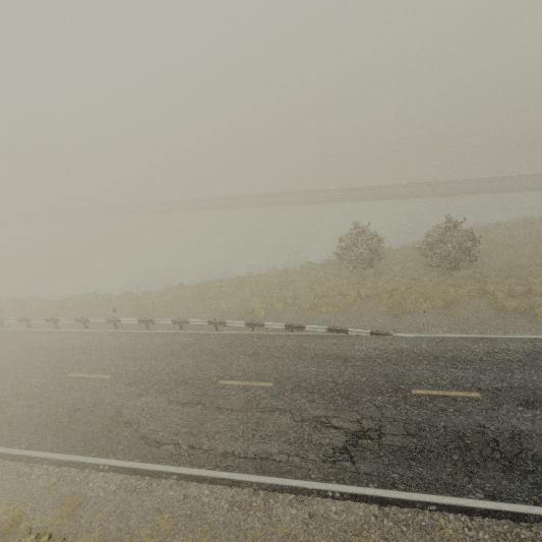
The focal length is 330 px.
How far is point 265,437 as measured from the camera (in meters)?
10.8

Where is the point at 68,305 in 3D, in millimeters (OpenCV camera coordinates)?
(-13377, 2281, 21855)

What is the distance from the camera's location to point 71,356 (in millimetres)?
16484

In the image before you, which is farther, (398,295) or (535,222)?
(535,222)

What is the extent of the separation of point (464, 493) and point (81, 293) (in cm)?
2609

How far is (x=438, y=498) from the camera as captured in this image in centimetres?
856

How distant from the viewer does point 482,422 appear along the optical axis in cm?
1025

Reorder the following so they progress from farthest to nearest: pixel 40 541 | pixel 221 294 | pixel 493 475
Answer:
pixel 221 294, pixel 493 475, pixel 40 541

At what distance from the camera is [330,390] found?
1224 centimetres

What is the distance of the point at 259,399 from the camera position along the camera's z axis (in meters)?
12.3

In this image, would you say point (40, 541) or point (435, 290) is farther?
point (435, 290)

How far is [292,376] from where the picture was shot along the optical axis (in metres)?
13.2

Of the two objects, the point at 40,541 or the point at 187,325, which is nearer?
the point at 40,541

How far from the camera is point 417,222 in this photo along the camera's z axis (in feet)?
101

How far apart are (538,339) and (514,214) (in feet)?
68.9

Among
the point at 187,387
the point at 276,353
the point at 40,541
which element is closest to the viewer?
the point at 40,541

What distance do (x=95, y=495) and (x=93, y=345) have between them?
28.6ft

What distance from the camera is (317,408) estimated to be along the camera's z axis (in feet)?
38.1

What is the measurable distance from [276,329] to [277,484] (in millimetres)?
7938
